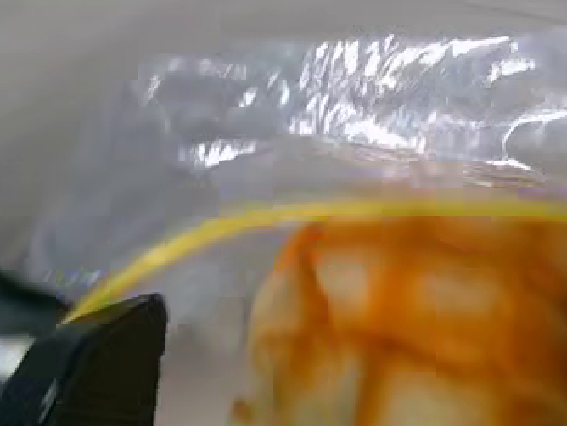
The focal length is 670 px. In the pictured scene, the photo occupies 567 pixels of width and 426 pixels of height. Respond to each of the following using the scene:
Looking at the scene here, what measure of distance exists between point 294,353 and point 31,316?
0.147 feet

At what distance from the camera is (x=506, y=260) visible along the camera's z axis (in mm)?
97

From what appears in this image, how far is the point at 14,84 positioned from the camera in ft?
1.10

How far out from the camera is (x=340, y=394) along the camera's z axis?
10.1cm

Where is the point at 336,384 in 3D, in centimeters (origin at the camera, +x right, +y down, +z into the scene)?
(0.8, 2.6, 10.2)

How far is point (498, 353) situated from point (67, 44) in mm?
300

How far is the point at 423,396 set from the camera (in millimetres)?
91

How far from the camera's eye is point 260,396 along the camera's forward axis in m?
0.12

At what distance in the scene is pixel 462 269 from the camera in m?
0.10

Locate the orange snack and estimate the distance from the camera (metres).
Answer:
(462,396), 0.089 metres

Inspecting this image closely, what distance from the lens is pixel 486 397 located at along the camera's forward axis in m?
0.09

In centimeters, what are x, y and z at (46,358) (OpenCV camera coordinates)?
(-2.6, 1.6, 7.5)

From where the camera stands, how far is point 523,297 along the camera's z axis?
93 mm

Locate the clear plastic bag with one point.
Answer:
(381, 107)

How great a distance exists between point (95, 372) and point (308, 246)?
0.164ft
